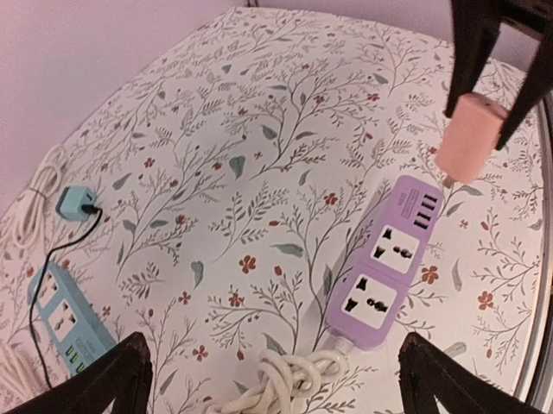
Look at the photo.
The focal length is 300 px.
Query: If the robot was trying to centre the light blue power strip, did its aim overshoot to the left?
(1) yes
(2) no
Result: (2) no
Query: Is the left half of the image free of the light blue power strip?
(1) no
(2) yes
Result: (1) no
